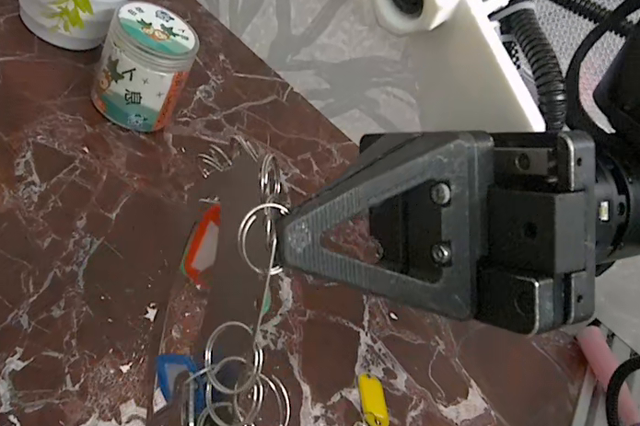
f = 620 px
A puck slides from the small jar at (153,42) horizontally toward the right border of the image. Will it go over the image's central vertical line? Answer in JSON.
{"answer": "yes"}
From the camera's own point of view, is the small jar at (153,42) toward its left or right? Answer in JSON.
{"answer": "left"}
